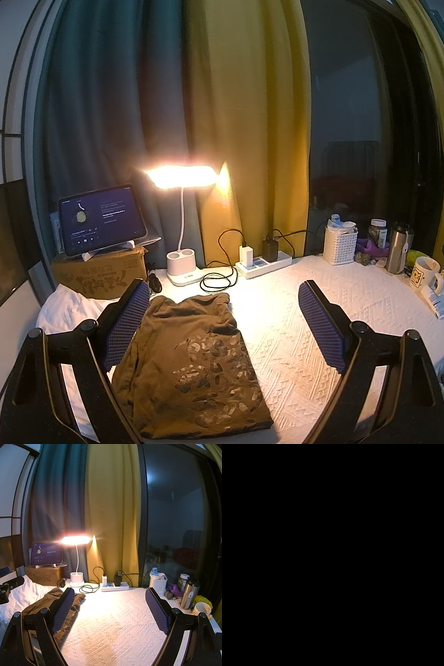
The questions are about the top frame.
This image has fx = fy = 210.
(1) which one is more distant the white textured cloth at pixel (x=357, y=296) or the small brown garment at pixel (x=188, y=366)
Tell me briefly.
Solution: Probably the white textured cloth.
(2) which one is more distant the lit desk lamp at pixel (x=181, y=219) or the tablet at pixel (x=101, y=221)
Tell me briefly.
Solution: Probably the lit desk lamp.
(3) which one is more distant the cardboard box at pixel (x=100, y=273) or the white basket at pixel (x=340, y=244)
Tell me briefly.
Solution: Probably the white basket.
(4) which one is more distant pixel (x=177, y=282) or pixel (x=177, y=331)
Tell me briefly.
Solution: Probably pixel (x=177, y=282).
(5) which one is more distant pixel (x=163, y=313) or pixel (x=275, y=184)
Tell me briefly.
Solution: Probably pixel (x=275, y=184).
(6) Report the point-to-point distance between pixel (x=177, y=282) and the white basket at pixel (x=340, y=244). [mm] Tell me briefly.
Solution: My estimate is 524mm.
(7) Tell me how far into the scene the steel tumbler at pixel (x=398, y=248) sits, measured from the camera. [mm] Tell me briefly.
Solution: About 477mm from the camera.
